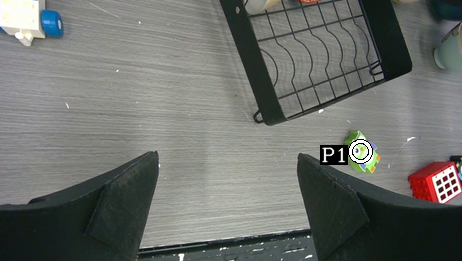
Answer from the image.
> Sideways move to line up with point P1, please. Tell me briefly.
Close to 224 millimeters right.
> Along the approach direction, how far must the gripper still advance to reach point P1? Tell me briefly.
About 148 millimeters along the axis.
